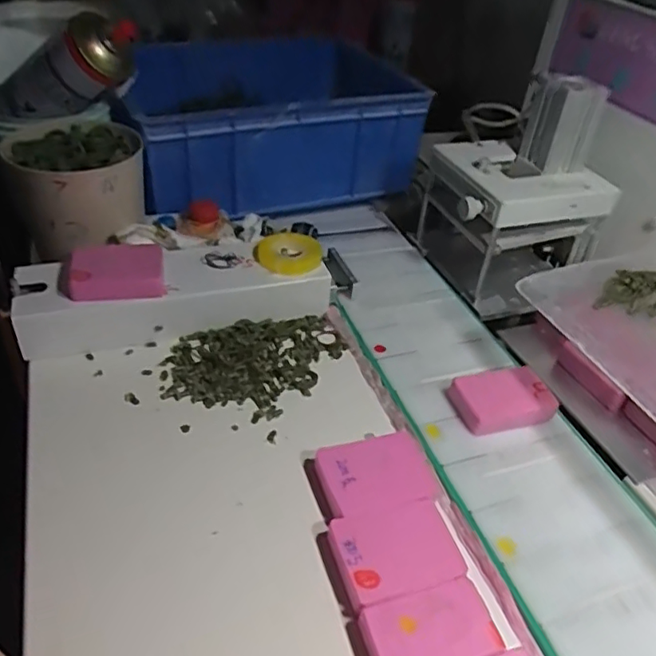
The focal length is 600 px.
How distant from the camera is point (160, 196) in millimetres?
639

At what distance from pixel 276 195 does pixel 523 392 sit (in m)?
0.37

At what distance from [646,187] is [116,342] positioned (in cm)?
48.5

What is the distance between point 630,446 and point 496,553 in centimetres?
16.8

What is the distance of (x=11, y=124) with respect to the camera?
0.57 m

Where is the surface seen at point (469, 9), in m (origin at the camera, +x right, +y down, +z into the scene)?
(0.283, -0.637, 1.193)

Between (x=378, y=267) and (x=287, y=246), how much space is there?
0.387ft

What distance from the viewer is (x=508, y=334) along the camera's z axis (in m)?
0.57

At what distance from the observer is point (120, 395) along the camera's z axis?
0.46m

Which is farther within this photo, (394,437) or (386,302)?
(386,302)

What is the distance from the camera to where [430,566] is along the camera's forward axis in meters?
0.35

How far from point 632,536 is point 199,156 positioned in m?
0.51

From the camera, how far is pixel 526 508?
393 millimetres

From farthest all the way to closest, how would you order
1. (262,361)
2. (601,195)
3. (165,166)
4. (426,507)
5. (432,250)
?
(432,250)
(165,166)
(601,195)
(262,361)
(426,507)

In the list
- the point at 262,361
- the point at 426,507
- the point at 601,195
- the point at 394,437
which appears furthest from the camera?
the point at 601,195

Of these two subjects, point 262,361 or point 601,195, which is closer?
point 262,361

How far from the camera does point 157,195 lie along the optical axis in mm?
637

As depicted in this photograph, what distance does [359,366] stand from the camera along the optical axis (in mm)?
501

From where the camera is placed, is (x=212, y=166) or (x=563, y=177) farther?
(x=212, y=166)

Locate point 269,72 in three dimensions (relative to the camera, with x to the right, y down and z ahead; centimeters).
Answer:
(-8.0, -35.0, 81.8)

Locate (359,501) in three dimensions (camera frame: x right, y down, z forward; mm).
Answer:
(20, 110, 379)

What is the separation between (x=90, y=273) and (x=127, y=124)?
0.17m

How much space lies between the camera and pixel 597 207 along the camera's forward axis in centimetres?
55.1
